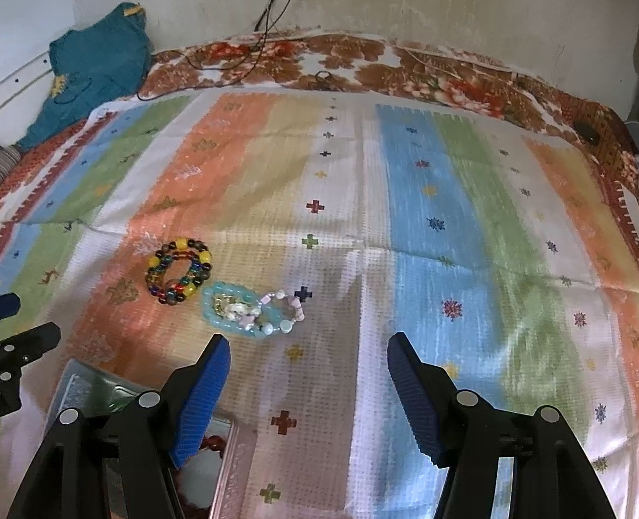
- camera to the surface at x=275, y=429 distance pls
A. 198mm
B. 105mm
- A. 198mm
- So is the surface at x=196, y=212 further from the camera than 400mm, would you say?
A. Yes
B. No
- B. No
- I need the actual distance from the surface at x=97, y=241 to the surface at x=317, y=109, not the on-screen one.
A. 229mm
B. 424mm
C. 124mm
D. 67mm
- B. 424mm
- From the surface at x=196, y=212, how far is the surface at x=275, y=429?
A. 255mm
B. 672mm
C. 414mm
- A. 255mm
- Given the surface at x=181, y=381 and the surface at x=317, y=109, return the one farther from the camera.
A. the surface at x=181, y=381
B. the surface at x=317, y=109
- B. the surface at x=317, y=109
